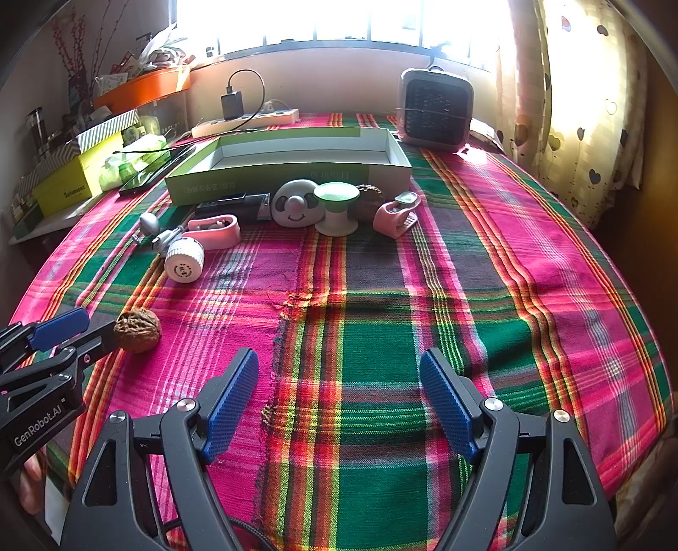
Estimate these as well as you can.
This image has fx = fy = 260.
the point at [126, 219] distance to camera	9 inches.
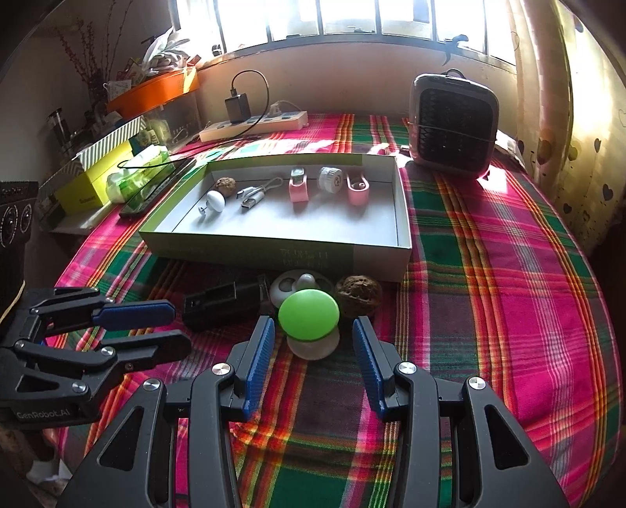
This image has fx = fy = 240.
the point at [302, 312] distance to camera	5 inches.
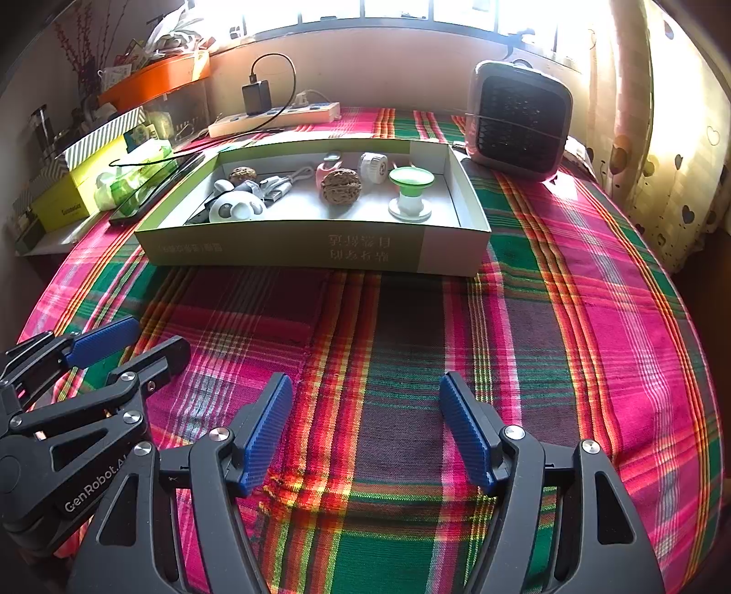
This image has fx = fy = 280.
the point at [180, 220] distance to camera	8 inches.
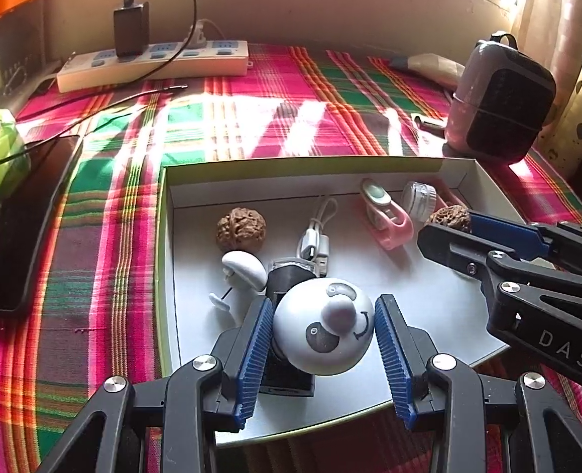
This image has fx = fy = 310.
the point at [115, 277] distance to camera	6 inches.
